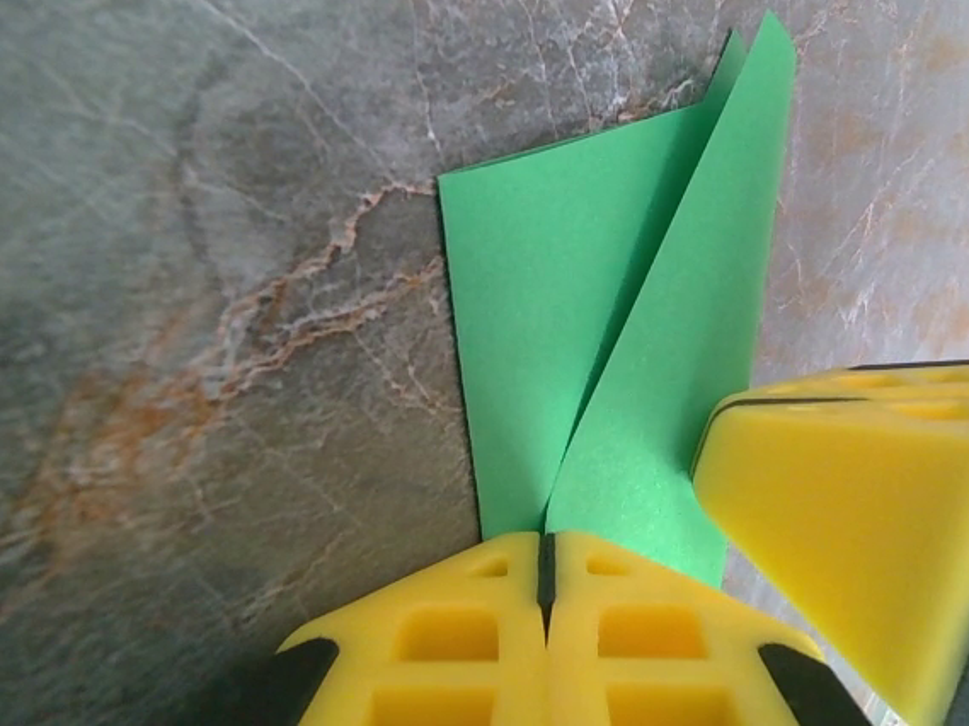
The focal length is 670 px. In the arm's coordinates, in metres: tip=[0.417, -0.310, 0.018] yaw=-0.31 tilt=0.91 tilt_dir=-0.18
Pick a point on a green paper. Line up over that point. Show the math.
Green paper: pixel (683, 351)
Going straight down, the gripper lands at: (524, 555)
Error right in the picture: about 0.034 m
Error up in the picture: about 0.022 m
Picture right, in the arm's axes = (cos(yaw), sin(yaw)) = (cos(-0.31), sin(-0.31)) = (0.952, -0.305)
Picture up, in the arm's axes = (-sin(yaw), cos(yaw)) = (0.305, 0.952)
Move = error right * picture right + error up * picture up = 0.034 * (0.952, -0.305) + 0.022 * (0.305, 0.952) = (0.039, 0.011) m
Goal = tip + move = (0.417, -0.310) + (0.039, 0.011) = (0.456, -0.299) m
Distance to move = sqrt(0.039^2 + 0.011^2) = 0.041 m
Lined up to begin with (within 0.02 m)? 0.041 >= 0.02, so no
